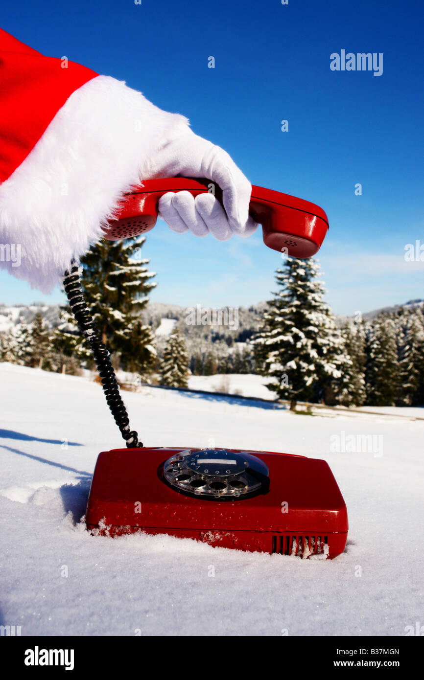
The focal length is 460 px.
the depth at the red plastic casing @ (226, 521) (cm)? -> approx. 34.8 centimetres
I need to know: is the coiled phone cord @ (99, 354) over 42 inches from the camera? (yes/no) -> no
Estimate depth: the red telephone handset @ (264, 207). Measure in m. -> approx. 0.443 metres
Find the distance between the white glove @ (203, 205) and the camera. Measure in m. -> approx. 0.439 metres
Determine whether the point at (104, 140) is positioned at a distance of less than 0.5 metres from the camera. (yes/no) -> yes
